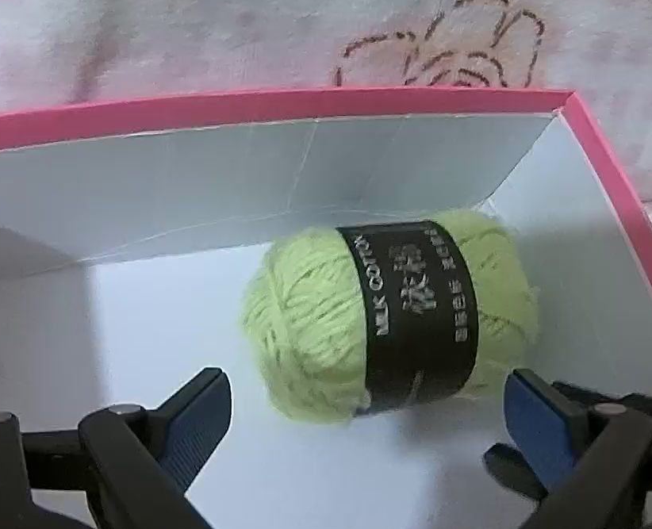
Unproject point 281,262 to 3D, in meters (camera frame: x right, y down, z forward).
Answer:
(-0.016, -0.001, 0.217)

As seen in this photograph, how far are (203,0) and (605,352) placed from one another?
0.208m

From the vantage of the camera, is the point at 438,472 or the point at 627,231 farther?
the point at 438,472

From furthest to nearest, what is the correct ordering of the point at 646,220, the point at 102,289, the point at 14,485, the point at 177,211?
the point at 102,289, the point at 177,211, the point at 646,220, the point at 14,485

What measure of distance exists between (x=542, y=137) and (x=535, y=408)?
6.35 inches

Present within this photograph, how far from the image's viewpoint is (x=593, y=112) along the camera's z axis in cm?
26.0

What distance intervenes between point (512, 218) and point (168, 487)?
242 millimetres

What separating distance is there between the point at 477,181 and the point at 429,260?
3.18 inches

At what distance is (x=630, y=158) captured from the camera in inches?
11.39

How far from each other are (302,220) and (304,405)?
86 millimetres

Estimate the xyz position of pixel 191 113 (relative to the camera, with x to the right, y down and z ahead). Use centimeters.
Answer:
(-4.3, -4.8, 18.2)

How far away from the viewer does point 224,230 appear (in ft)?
0.836

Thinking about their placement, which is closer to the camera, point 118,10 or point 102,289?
point 118,10

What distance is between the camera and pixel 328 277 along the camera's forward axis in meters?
0.205

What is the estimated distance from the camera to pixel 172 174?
8.15 inches

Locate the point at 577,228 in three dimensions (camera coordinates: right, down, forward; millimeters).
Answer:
(108, -15, 239)

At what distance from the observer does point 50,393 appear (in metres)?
0.227

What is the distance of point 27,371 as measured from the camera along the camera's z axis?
0.746 feet

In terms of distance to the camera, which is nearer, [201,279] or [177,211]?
[177,211]

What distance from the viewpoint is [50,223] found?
0.212 metres

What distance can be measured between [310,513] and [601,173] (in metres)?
0.185

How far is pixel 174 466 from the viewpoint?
0.107m

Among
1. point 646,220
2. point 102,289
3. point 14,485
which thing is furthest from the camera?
point 102,289
